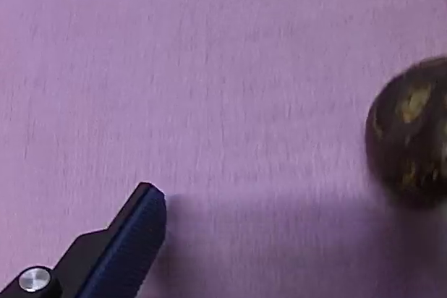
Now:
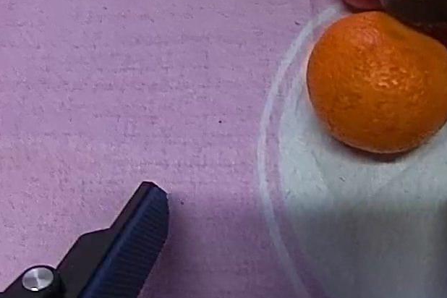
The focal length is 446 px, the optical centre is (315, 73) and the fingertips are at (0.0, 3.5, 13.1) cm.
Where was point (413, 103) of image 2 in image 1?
out of view
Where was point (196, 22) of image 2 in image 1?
[339, 85]
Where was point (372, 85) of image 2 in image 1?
out of view
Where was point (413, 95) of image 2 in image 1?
out of view
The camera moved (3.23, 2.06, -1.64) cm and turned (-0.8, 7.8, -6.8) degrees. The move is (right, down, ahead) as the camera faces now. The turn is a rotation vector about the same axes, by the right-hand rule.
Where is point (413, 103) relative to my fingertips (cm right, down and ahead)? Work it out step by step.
Match in image 1: out of view, so can't triangulate
Estimated depth ≈ 11.4 cm
Right of the camera = (x - centre x) × depth / focal length = (413 - 315) × 11.4 / 446 = 2.5 cm
Down from the camera = (y - centre y) × depth / focal length = (103 - 73) × 11.4 / 446 = 0.8 cm
Offset = (right, down, depth) - fingertips = (2.5, 0.8, 11.4) - (0.0, 3.5, 13.1) = (2.5, -2.7, -1.7) cm
Between the fingers? no
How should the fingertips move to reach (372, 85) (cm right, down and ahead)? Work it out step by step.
Match in image 1: out of view, so can't triangulate
Estimated depth ≈ 11.4 cm
Right of the camera = (x - centre x) × depth / focal length = (372 - 315) × 11.4 / 446 = 1.5 cm
Down from the camera = (y - centre y) × depth / focal length = (85 - 73) × 11.4 / 446 = 0.3 cm
Offset = (right, down, depth) - fingertips = (1.5, 0.3, 11.4) - (0.0, 3.5, 13.1) = (1.5, -3.2, -1.7) cm
Between the fingers? no
